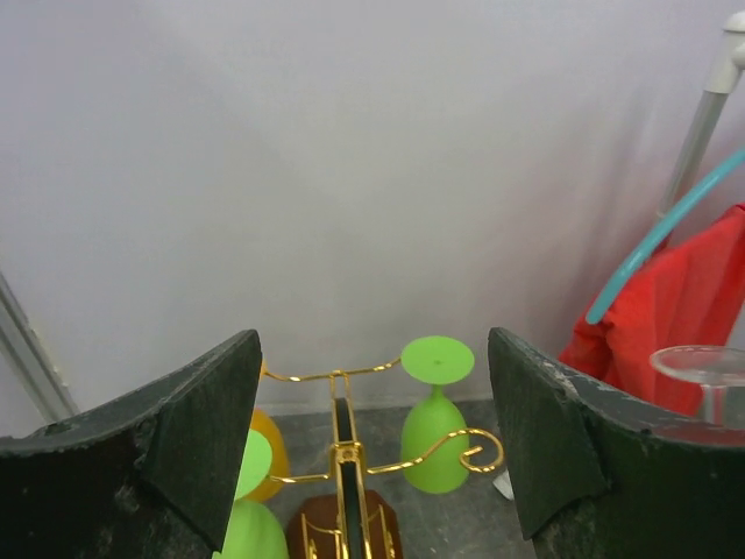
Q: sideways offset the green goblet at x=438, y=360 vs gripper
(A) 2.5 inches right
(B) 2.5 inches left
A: A
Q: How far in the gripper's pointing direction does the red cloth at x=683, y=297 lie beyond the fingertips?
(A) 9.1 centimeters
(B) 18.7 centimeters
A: B
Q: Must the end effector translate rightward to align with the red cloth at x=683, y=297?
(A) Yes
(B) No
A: A
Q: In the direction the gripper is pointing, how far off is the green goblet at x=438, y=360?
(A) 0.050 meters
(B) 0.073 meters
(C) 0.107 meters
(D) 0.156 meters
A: D
